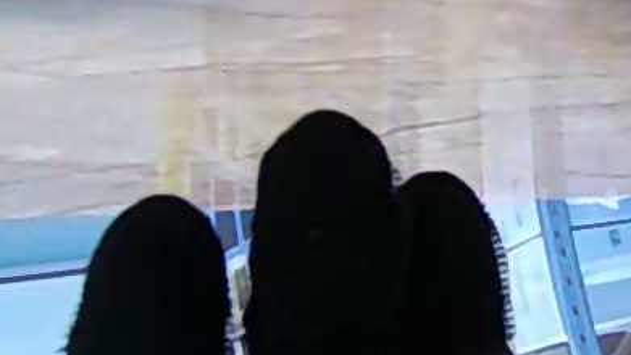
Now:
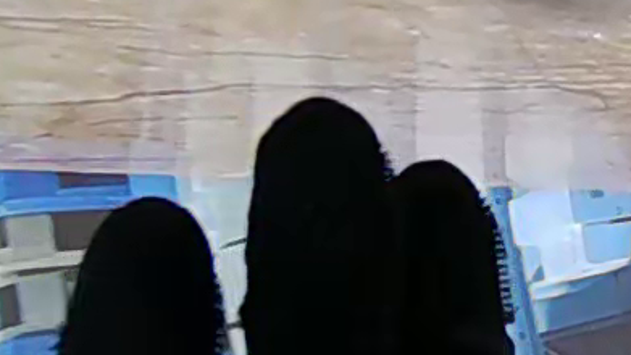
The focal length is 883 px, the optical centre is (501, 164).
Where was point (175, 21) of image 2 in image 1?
[458, 51]
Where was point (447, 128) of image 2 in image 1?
out of view
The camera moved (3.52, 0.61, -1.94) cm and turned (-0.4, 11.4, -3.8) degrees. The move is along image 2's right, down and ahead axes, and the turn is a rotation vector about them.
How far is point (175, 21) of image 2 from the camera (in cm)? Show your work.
In image 1: (458, 51)
Lens distortion: small
Without the rotation = (458, 51) rotated by (0.4, -11.4, 3.8) degrees = (286, 33)
Parallax in x = 286 - 175 = 111 px
Pixels from centre = 286 - 501 = -215 px
Depth = (focal length * move right - pixels from centre * move ahead) / parallax = (883 * 3.52 - (-215) * (-1.94)) / 111 = (3108.16 - 417.1) / 111 = 2691.06 / 111 = 24.2 cm
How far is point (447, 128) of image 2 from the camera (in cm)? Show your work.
In image 1: out of view, so can't triangulate
Depth ≈ 40.7 cm
